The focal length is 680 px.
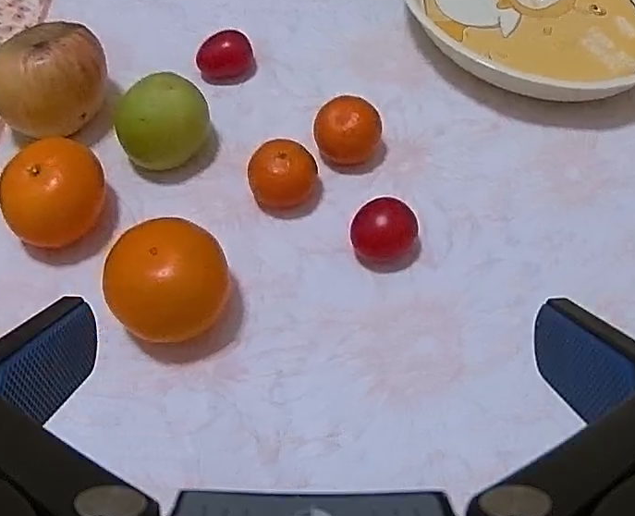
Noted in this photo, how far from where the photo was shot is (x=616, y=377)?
0.105 metres

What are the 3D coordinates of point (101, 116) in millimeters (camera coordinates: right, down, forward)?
(-133, -84, 403)

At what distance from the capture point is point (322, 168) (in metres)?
0.381

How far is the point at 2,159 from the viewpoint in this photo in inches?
15.21

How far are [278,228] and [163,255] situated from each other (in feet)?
0.263

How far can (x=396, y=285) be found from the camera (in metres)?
0.343

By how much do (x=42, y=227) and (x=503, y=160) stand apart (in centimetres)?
25.4

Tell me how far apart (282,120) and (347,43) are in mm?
78

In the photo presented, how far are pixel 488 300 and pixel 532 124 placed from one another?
124mm

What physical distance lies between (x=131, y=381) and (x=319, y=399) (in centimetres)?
8.8

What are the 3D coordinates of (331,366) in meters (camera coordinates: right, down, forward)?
(0.006, 0.051, 0.320)

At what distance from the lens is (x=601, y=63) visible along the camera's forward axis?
0.416m

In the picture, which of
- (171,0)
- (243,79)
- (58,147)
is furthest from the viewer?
(171,0)

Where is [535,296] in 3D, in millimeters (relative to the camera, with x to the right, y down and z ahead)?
(109, 21, 338)

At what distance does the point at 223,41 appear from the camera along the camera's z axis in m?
0.403

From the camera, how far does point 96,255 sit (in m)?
0.352

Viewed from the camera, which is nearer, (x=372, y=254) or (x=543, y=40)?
(x=372, y=254)

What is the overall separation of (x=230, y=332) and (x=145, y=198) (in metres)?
0.096

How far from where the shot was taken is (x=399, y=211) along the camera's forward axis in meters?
0.336

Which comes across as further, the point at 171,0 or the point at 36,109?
the point at 171,0

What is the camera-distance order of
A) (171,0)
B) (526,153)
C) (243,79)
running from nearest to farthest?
(526,153), (243,79), (171,0)

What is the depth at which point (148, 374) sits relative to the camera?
0.317m

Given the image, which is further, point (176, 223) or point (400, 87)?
point (400, 87)
